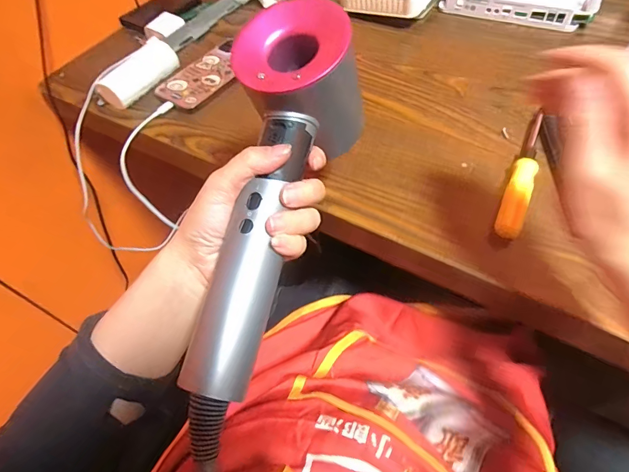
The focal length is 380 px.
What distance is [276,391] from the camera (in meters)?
0.386

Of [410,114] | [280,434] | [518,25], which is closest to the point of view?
[280,434]

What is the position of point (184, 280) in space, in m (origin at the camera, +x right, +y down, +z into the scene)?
(-0.083, 0.028, 0.241)

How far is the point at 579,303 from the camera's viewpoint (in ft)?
0.986

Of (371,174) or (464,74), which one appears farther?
(464,74)

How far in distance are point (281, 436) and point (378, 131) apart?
304 millimetres

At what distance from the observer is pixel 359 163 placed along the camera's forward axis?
15.11 inches

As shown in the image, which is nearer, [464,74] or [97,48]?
[464,74]

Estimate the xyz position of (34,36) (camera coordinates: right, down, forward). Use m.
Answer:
(-0.319, -0.228, 0.405)

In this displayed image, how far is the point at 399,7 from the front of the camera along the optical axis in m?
0.486

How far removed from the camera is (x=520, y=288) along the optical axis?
1.044 feet

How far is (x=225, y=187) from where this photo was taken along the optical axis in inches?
8.79

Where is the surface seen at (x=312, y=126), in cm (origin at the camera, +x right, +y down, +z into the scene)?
(-0.2, -7.2, 24.5)

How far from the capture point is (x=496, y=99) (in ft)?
1.388

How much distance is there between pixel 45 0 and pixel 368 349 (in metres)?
0.528

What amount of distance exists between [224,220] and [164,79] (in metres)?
0.323

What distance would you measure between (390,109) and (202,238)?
0.285 metres

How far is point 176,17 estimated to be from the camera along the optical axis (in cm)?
49.5

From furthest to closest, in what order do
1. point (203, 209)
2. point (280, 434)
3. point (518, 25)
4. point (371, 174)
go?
point (518, 25), point (371, 174), point (280, 434), point (203, 209)

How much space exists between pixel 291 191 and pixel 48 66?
16.92 inches

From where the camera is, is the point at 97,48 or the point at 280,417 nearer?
the point at 280,417

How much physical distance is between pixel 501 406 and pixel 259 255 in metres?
0.290

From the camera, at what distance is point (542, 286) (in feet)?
1.033
